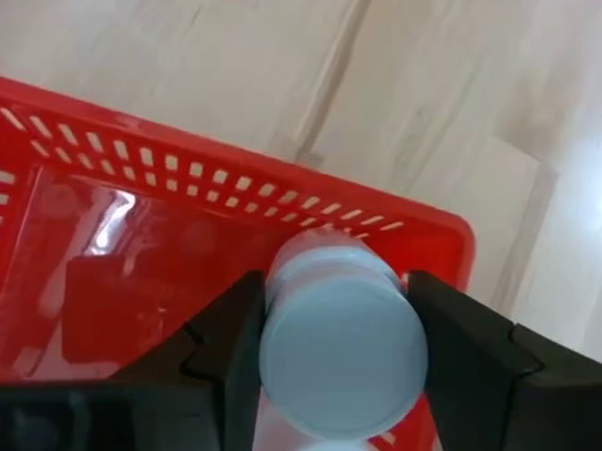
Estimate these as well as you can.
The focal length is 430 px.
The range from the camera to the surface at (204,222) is sixteen centimetres.
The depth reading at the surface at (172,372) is six centimetres.
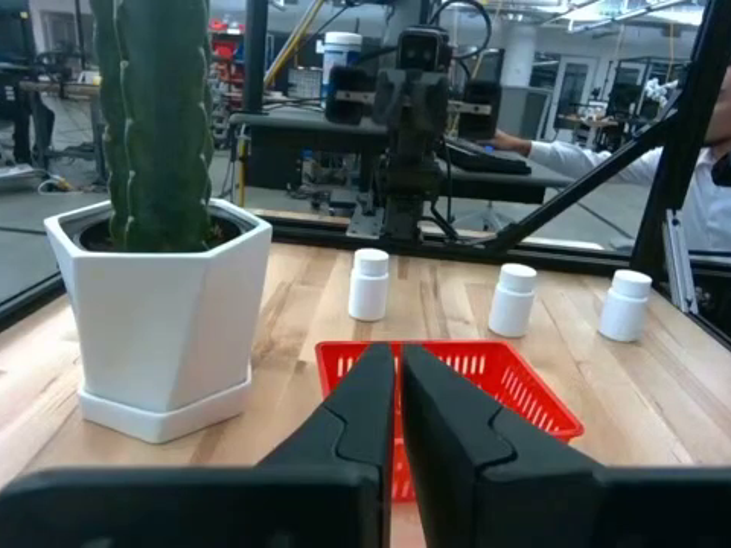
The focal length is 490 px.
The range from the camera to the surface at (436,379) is eight centimetres.
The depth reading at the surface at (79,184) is three hundred sixty-six centimetres.
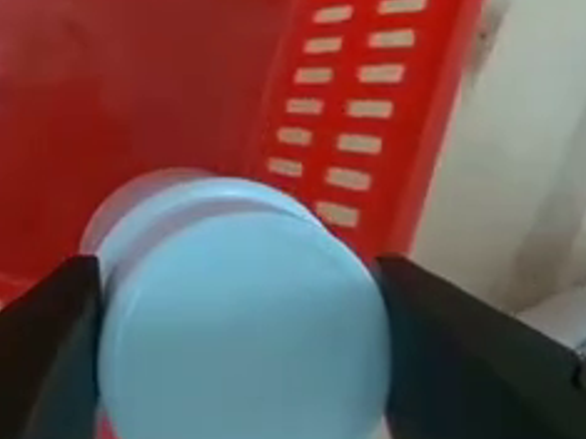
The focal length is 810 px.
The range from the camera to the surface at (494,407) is eight centimetres.
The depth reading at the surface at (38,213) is seventeen centimetres.
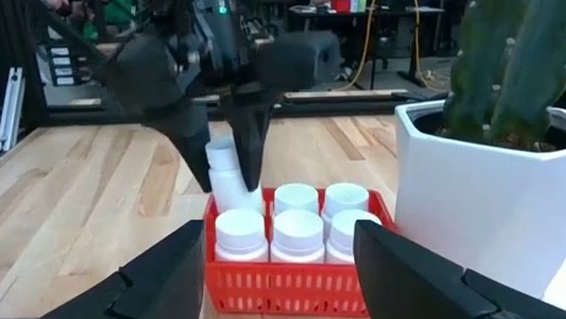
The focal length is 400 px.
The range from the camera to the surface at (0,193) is forty-six centimetres.
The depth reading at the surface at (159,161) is fifty-six centimetres.
